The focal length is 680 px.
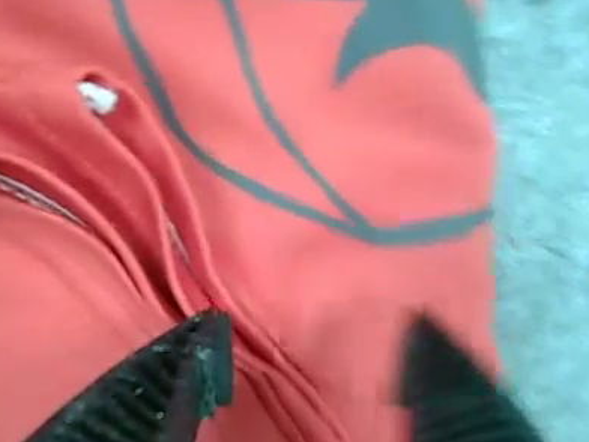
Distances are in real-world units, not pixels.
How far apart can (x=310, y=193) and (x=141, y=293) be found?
0.04m

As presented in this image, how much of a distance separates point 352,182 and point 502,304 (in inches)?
2.36

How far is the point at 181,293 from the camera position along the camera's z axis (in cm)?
14.5

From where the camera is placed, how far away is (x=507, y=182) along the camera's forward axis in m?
0.17

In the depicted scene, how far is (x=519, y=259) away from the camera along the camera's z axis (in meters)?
0.17

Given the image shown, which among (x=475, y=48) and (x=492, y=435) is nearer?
(x=492, y=435)

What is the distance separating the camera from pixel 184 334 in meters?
0.12

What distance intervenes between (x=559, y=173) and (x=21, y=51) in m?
0.12

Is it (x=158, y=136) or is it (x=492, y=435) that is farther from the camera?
(x=158, y=136)

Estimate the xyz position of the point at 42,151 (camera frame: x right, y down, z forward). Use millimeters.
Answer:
(-50, -14, 136)

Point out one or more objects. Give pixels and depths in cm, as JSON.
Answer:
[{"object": "red shirt", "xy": [398, 146], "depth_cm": 15.0}]

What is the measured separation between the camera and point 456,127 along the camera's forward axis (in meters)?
0.15

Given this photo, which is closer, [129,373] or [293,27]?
[129,373]

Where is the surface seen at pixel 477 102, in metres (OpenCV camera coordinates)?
(0.040, -0.026, 0.151)

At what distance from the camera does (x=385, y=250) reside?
0.506 feet

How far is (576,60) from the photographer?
15.7cm

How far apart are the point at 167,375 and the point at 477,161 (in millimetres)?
84

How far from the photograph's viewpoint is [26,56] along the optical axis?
0.441 ft
